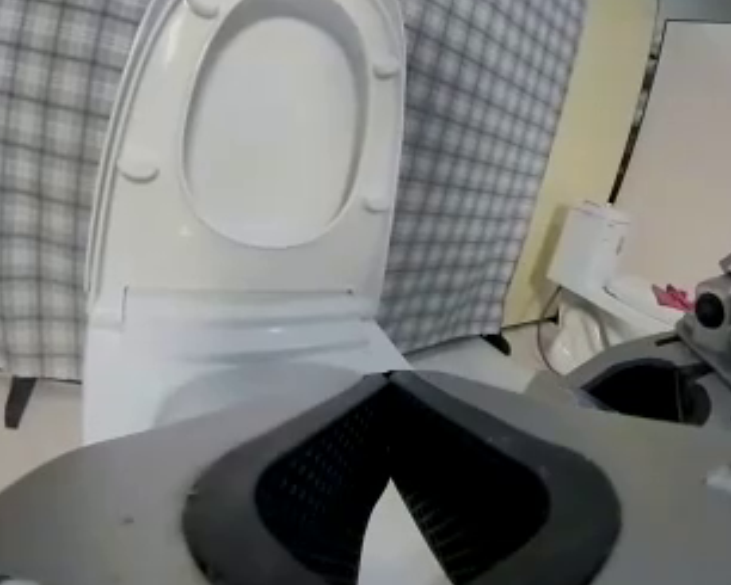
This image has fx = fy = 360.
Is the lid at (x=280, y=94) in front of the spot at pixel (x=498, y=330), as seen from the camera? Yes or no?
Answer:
yes
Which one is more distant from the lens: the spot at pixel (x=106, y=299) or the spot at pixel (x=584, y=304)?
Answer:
the spot at pixel (x=584, y=304)
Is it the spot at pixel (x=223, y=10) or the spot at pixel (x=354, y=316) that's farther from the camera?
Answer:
the spot at pixel (x=354, y=316)
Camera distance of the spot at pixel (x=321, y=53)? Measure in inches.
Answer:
roughly 16.0 in
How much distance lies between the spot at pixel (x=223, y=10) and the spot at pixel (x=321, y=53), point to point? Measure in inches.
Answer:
roughly 6.2 in
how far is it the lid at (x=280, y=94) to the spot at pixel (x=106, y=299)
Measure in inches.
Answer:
roughly 12.7 in
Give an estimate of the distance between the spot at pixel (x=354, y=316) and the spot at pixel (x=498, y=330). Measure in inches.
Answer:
roughly 41.5 in
